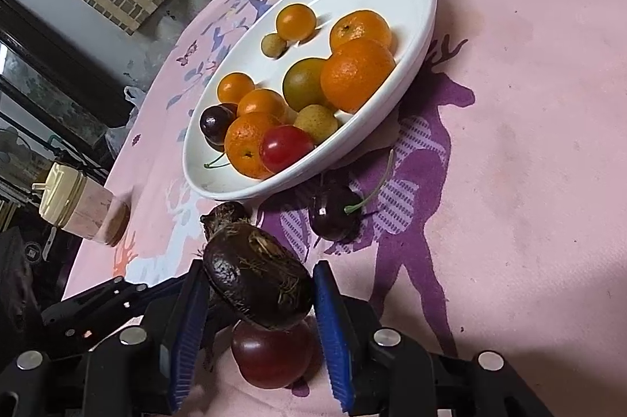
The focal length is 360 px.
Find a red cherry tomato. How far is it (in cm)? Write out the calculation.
Position in the image: (286, 143)
Endpoints: (261, 161), (303, 131)
Span in pixels = √((303 - 261)² + (161 - 131)²) = 52 px
True span ≈ 3.0 cm
Depth = focal length × true span / span in pixels = 360 × 3.0 / 52 = 20.8 cm
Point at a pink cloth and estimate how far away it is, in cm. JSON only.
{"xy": [545, 224], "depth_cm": 10.5}
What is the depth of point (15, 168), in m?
2.303
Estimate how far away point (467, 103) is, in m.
0.159
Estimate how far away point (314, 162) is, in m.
0.178
